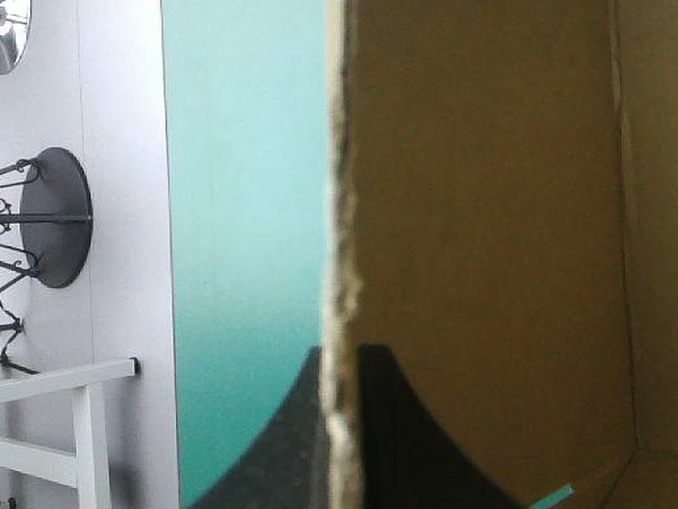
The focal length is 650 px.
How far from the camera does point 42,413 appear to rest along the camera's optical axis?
2.203 meters

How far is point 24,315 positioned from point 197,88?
6.905 ft

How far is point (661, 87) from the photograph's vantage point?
0.784ft

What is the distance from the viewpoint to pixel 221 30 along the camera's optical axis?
17.85 inches

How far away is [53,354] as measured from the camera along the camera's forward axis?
2185mm

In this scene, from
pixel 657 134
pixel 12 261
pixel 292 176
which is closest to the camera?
pixel 657 134

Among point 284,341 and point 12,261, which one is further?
point 12,261

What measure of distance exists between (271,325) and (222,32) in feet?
0.682

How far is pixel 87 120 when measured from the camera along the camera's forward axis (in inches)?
79.15

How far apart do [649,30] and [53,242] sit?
211.7cm

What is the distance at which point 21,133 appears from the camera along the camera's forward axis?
229.6 cm

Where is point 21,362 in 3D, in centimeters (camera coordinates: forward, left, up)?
(233.6, 110.9, -37.5)

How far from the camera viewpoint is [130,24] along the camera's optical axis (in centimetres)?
184.9

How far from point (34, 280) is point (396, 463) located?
2.417 metres

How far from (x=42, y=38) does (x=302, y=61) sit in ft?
6.911

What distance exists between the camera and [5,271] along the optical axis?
233.1 cm

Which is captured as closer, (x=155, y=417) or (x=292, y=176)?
(x=292, y=176)

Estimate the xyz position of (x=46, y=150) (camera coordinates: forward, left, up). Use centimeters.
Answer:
(210.1, 93.7, 33.5)

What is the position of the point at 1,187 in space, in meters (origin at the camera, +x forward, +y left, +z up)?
(2.316, 1.183, 0.238)

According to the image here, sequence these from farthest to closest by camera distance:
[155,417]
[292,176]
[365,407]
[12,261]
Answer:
[12,261]
[155,417]
[292,176]
[365,407]

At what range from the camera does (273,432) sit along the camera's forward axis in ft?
0.286

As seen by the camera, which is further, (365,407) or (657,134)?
(657,134)

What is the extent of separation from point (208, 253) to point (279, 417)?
394mm
